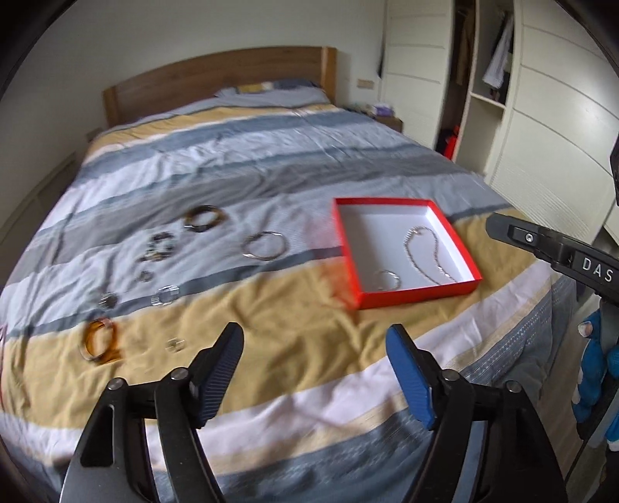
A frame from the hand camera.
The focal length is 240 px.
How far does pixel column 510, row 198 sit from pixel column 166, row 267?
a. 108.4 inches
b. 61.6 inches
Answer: b
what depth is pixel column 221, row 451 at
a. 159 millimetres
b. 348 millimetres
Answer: a
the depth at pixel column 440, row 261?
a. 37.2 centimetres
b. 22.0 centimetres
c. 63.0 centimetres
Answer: a
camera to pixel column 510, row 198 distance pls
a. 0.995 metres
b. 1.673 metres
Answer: a
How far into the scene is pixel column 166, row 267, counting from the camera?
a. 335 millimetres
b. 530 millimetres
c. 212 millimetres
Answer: a
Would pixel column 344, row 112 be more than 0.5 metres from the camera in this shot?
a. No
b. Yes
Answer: b
